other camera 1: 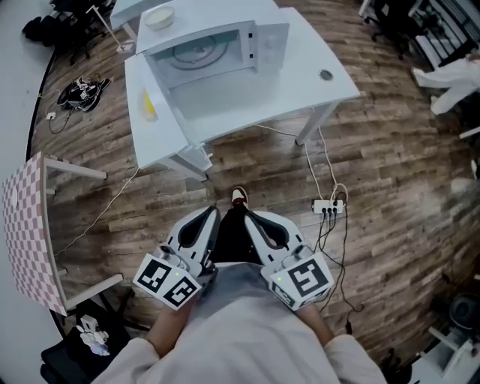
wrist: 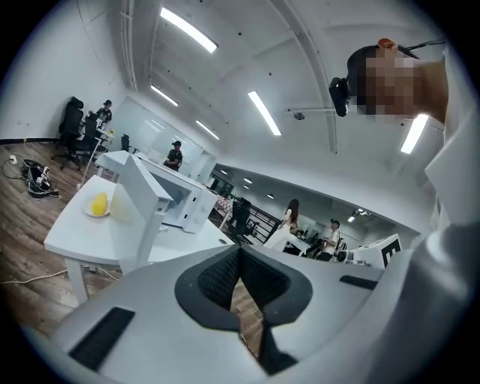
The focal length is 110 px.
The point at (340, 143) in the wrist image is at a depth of 2.21m.
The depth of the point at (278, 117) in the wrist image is 2.77m.
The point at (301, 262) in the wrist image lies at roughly 0.07m from the camera.
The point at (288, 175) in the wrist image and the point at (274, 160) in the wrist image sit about 0.74m from each other.
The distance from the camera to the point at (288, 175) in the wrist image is 3.34m.
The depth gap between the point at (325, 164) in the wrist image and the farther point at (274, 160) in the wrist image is 1.06m.
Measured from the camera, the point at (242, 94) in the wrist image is 2.64m away.
